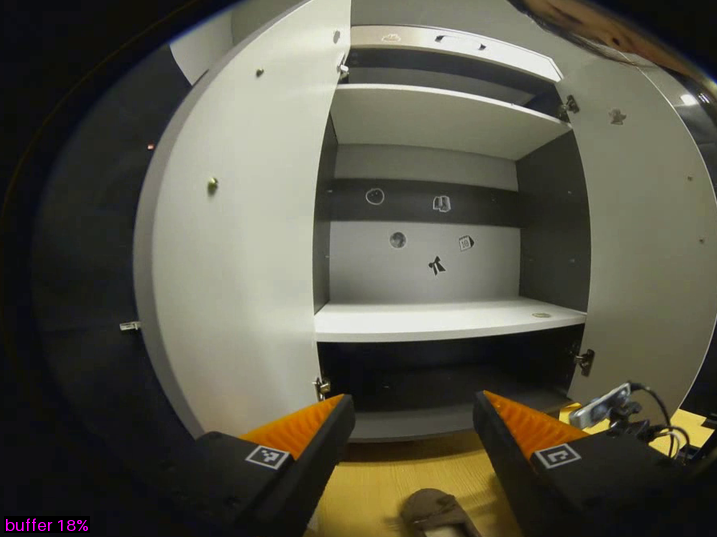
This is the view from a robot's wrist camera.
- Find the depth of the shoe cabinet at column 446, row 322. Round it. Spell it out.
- Thirty-seven centimetres
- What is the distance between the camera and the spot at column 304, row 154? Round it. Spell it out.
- Twenty-seven centimetres
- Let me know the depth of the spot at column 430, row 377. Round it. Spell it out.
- Fifty-one centimetres
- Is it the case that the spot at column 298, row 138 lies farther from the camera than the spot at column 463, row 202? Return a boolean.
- False
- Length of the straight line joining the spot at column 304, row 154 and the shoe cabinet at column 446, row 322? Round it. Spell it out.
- Thirty-four centimetres
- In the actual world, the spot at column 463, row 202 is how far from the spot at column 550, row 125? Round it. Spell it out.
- Thirty-two centimetres
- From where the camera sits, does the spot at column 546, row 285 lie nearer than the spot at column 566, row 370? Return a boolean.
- False
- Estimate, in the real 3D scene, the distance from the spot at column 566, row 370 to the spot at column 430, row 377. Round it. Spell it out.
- Thirty centimetres
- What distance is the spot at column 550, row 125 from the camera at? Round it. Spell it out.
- Thirty-five centimetres
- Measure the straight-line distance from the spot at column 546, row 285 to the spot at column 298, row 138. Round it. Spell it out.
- Fifty-eight centimetres
